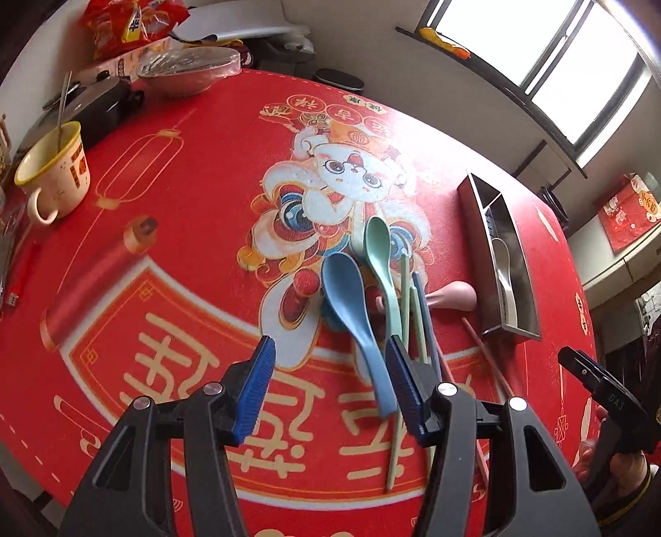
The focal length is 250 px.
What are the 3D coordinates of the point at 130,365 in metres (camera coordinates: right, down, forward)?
(-0.155, 0.071, 0.145)

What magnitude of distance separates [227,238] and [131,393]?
0.530 ft

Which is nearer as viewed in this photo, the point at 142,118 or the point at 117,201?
the point at 117,201

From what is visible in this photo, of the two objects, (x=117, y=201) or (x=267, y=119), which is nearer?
(x=117, y=201)

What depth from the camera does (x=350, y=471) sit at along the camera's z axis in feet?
0.52

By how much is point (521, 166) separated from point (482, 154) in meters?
0.31

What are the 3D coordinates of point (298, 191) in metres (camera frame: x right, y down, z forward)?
(-0.034, -0.093, 0.273)

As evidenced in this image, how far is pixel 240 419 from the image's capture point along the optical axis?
0.07m

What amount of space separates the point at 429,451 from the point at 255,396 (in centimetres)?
18.8

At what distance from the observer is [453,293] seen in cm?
24.8

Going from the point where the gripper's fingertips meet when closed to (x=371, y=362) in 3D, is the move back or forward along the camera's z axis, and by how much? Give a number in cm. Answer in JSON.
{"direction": "forward", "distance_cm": 5.6}

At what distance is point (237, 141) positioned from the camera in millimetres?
289

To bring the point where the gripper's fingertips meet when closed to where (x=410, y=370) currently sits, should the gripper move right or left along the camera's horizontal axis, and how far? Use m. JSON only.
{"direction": "right", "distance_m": 0.031}

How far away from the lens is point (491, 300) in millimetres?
251

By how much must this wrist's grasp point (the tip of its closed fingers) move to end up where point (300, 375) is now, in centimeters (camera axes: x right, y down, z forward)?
(-2.1, 4.3, 5.5)

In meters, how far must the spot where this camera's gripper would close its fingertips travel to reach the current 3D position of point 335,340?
0.08

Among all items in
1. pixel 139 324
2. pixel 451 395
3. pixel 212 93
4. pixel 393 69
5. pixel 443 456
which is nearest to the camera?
pixel 443 456

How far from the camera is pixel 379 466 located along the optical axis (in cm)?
16.3

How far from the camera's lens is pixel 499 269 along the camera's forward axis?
0.30m

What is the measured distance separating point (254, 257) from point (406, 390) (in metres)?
0.18

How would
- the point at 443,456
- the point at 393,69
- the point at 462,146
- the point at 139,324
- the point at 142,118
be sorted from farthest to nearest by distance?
the point at 393,69, the point at 462,146, the point at 142,118, the point at 139,324, the point at 443,456

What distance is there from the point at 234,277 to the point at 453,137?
1.40 metres

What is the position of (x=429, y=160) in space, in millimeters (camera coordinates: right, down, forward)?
(183, -207, 405)

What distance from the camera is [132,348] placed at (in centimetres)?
15.2

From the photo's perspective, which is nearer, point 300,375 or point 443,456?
point 443,456

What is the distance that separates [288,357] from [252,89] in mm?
467

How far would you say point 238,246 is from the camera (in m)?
0.22
